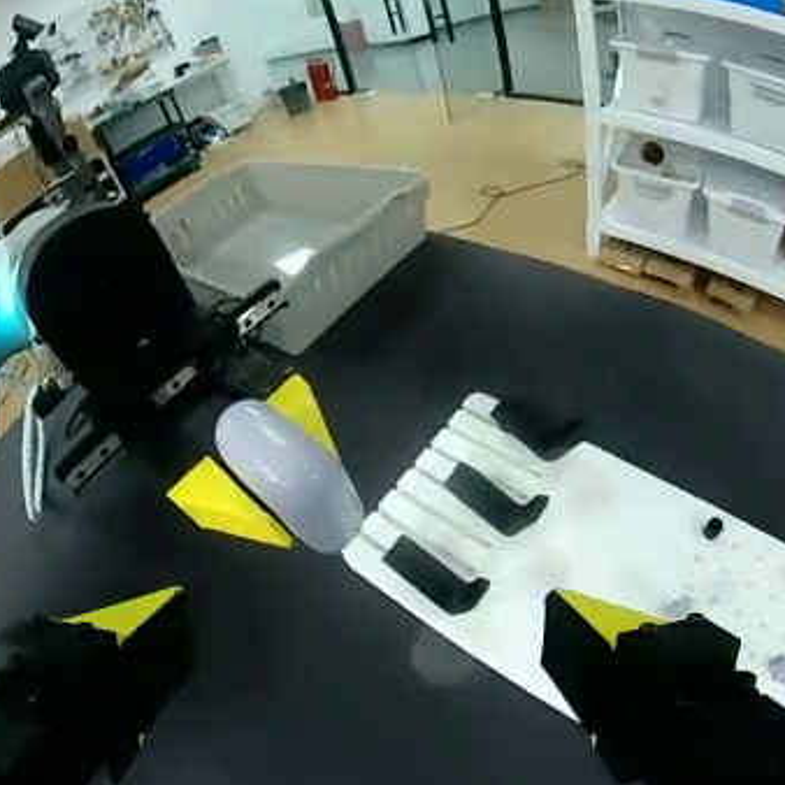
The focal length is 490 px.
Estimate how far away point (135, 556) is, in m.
0.348
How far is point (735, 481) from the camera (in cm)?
27.3
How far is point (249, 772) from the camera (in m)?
0.236
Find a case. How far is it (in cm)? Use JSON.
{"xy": [289, 474], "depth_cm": 13.4}
